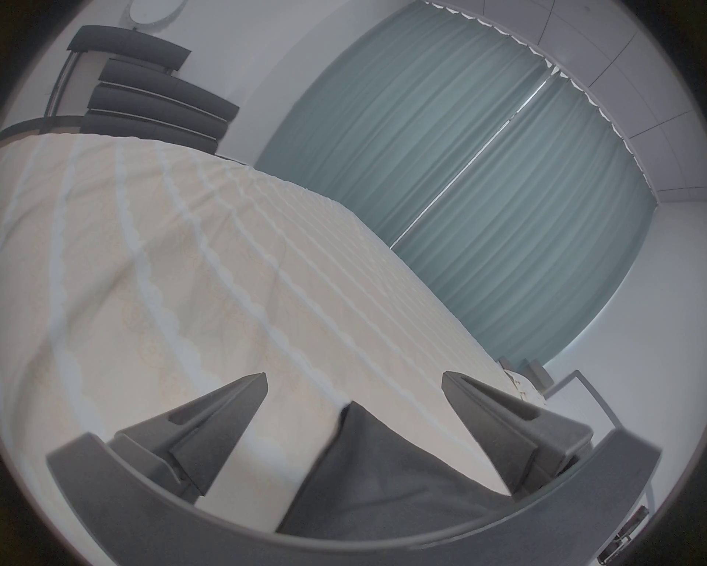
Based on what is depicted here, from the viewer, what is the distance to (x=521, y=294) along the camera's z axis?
115.0cm

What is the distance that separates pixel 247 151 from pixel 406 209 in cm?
165.3

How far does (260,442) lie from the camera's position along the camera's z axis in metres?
0.094

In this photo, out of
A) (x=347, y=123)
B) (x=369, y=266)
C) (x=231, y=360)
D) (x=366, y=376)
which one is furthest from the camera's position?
(x=347, y=123)

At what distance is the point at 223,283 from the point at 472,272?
146.5cm

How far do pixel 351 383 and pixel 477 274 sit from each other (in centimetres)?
139.0

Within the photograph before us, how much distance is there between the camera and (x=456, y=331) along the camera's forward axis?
2.438ft

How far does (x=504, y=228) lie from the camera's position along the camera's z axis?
1.105 metres

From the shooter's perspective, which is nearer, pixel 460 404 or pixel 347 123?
pixel 460 404

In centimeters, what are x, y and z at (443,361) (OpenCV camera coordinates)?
(21.0, 18.3, 40.1)

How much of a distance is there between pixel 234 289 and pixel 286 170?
188.9 centimetres

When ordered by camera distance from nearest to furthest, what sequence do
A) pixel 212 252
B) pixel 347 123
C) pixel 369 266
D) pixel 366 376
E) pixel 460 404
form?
pixel 460 404
pixel 212 252
pixel 366 376
pixel 369 266
pixel 347 123

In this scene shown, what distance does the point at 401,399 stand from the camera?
0.220 metres

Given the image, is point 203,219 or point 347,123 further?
point 347,123

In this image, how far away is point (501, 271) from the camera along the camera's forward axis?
3.844 feet

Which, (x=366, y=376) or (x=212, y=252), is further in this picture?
(x=366, y=376)

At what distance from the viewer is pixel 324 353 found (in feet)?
0.633

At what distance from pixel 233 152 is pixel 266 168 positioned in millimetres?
378

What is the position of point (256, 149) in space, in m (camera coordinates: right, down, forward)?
(-0.983, -1.355, 1.570)

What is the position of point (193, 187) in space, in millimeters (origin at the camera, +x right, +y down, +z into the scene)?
(-242, -145, 218)

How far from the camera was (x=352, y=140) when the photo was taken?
4.408ft

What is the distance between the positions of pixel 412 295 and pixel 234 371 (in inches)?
23.82

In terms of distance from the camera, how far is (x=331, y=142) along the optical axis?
4.593ft
